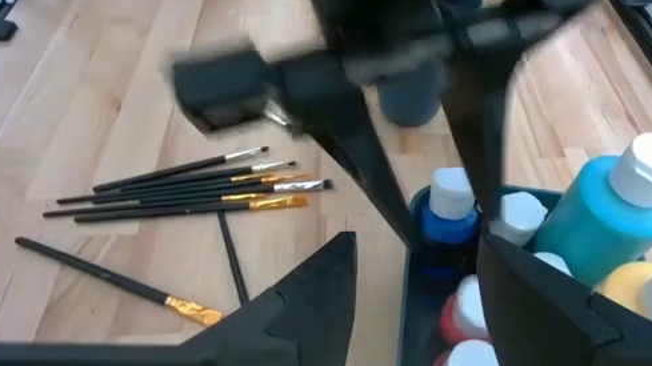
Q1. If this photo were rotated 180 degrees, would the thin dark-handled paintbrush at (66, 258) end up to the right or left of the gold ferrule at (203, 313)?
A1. right

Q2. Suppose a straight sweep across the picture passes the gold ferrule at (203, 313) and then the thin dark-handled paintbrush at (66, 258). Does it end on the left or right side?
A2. left

